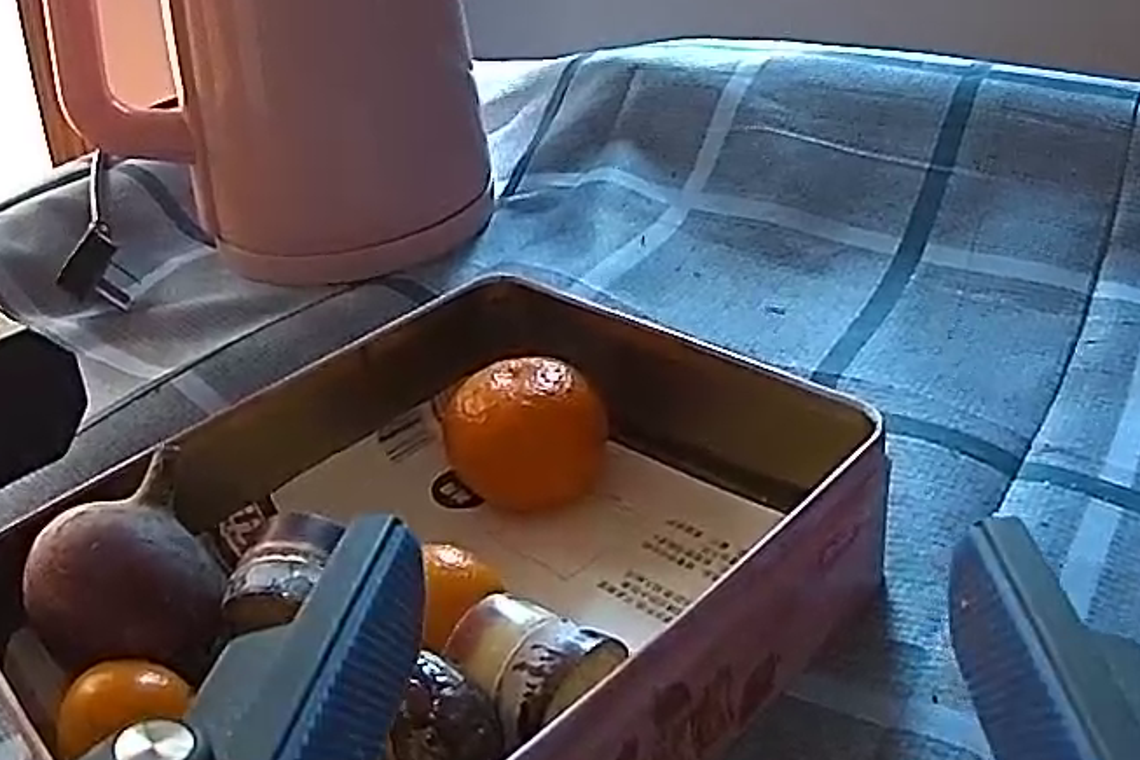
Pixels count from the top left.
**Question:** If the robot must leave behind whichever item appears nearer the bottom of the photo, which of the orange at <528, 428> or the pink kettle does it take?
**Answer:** the pink kettle

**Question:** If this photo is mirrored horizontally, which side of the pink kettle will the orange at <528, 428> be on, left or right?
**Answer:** left

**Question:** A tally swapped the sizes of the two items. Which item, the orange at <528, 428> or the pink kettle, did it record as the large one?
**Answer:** the orange

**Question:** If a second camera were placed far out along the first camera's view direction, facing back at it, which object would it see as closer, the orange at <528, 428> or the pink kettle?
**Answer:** the pink kettle

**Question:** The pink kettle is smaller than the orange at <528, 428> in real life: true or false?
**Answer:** false

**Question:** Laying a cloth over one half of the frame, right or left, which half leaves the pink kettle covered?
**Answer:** left

